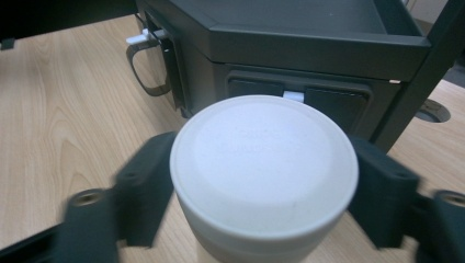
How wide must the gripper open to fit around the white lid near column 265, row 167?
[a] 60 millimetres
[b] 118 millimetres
a
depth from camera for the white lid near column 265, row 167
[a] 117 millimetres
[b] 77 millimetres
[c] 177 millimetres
b
